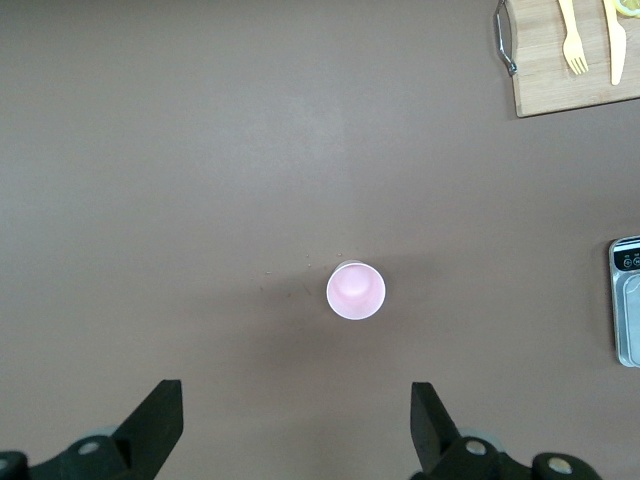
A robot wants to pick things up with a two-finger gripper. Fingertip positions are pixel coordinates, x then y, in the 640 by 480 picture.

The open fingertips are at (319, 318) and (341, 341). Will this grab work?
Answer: No

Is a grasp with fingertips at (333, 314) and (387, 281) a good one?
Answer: Yes

